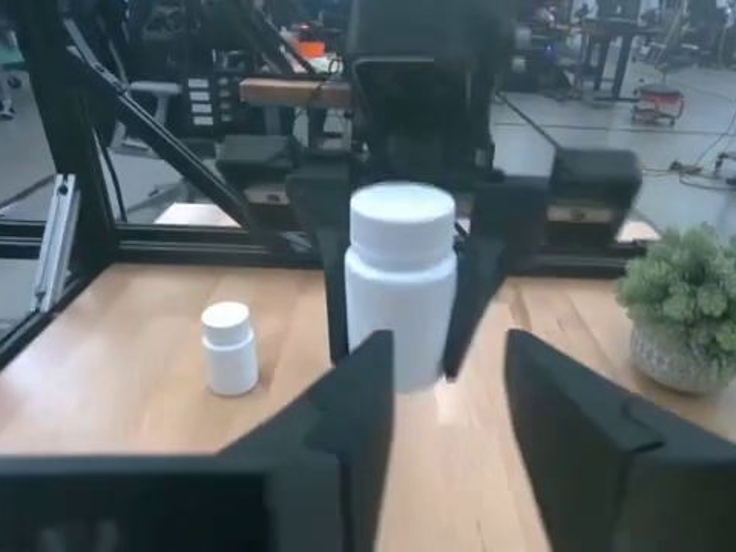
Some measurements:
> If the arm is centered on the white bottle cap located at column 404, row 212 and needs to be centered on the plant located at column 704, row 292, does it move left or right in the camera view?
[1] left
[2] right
[2] right
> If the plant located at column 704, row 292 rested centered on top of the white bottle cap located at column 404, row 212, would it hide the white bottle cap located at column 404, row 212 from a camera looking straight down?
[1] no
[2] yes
[2] yes
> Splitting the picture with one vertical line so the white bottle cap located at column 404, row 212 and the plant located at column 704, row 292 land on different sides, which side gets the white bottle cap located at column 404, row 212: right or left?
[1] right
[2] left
[2] left
